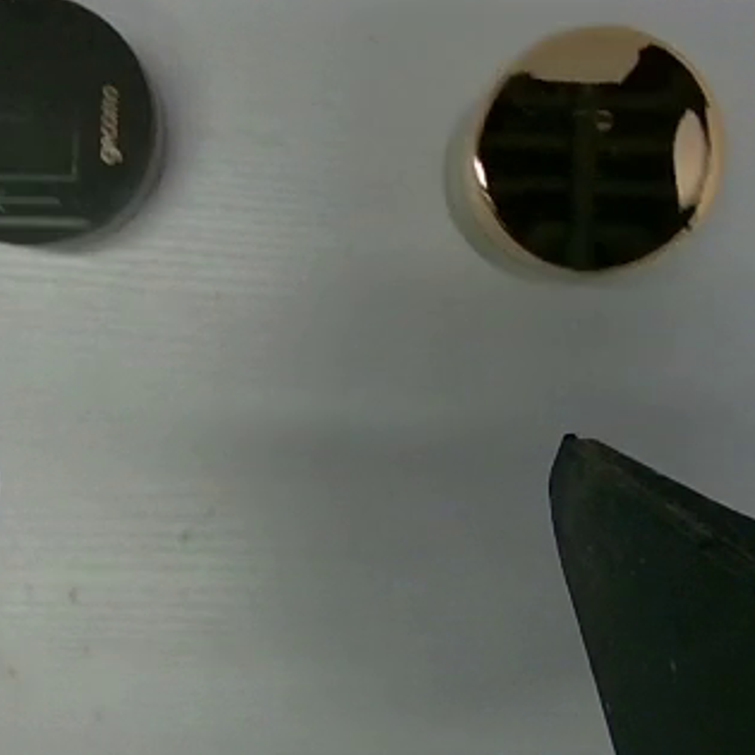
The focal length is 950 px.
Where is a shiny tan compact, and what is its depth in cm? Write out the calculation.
Location: (586, 149)
Edges: (587, 29), (587, 272)
Size in pixels = 272 - 29 = 243 px
Actual size ≈ 5.2 cm
Depth = focal length * actual size / size in pixels = 950 * 5.2 / 243 = 20.3 cm
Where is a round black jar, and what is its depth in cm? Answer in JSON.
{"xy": [34, 121], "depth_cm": 22.9}
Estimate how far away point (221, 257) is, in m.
0.254
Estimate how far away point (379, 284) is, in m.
0.253
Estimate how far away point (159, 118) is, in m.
0.247
